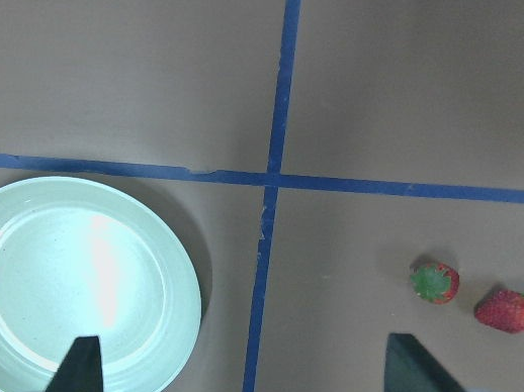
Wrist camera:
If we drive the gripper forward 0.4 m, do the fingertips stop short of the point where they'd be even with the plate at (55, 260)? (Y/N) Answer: N
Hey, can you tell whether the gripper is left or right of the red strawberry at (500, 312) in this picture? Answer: left
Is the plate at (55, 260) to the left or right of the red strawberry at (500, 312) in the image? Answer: left
